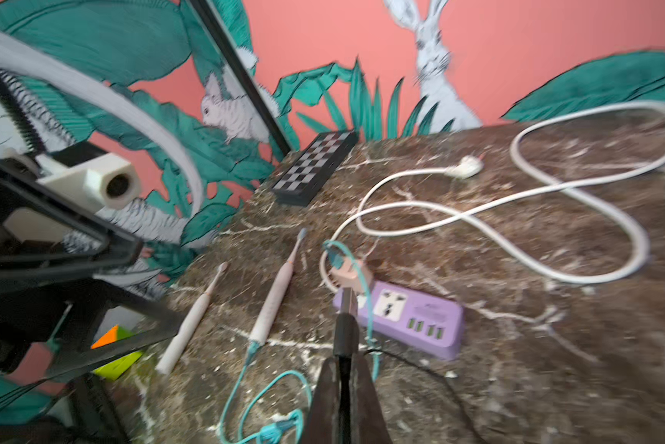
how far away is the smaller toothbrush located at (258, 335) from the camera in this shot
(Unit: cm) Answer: ~37.8 cm
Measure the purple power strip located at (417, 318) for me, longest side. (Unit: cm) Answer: ~9.8 cm
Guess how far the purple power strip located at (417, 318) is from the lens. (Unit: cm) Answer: ~28.7 cm
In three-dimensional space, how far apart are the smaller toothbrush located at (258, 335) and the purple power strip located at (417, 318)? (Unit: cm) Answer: ~23.2 cm
